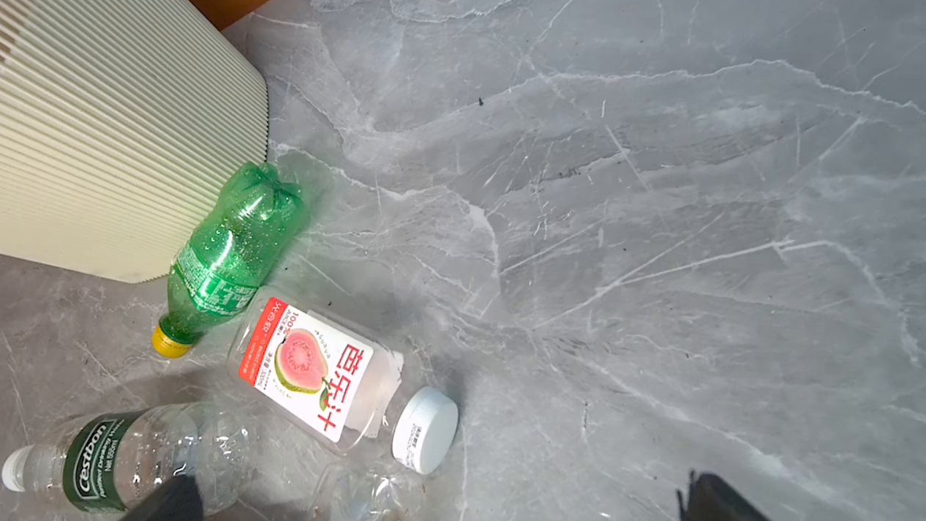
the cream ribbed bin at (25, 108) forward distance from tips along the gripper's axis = 22 centimetres
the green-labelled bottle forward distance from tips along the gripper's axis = 25 centimetres
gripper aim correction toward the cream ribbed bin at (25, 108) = 24 centimetres to the left and 1 centimetre up
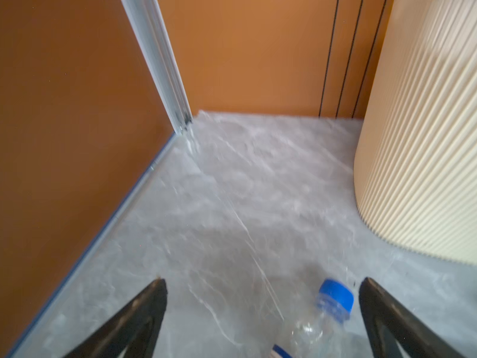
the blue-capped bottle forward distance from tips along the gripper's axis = 5 centimetres
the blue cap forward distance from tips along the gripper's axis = 6 centimetres
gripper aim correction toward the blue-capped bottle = 5 centimetres to the right and 13 centimetres down
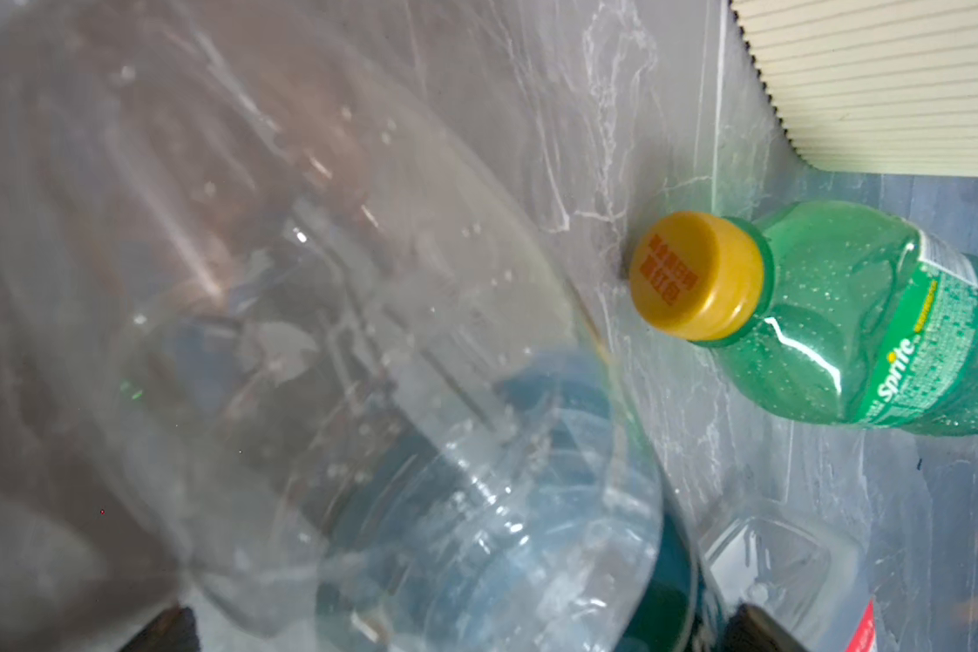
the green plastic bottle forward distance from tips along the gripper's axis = 7 centimetres
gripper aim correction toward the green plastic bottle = 10 centimetres to the right and 2 centimetres up
